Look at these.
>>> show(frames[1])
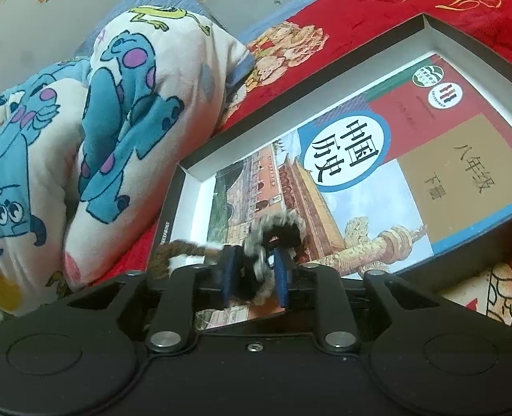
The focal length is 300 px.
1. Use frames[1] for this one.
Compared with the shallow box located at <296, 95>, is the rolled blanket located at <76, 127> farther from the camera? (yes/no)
yes
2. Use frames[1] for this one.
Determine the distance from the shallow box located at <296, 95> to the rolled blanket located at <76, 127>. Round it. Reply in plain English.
I'd say 12 inches.
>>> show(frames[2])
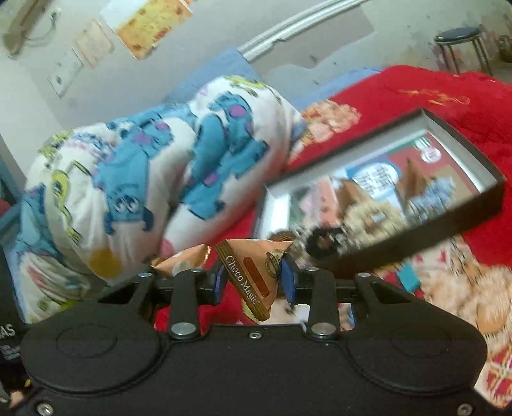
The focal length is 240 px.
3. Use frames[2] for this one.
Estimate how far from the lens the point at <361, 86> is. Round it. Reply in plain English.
Depth: 24 inches.
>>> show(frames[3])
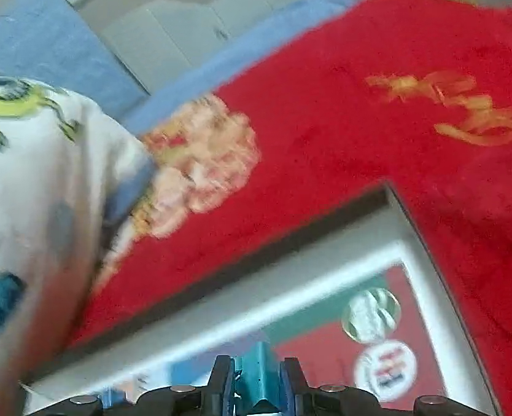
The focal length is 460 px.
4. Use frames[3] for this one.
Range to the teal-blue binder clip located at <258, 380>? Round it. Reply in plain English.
5 inches, roughly.
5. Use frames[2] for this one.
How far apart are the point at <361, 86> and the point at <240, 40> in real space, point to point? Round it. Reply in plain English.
I get 27 inches.
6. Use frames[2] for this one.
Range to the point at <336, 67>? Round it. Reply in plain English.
About 40 inches.
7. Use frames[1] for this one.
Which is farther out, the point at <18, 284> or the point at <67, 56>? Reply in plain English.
The point at <67, 56>, by depth.
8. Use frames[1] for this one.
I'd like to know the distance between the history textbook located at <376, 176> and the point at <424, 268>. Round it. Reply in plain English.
~4 inches
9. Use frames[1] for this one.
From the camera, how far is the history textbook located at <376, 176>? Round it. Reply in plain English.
7 inches from the camera.
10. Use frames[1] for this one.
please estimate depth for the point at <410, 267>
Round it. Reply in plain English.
The depth is 4 inches.
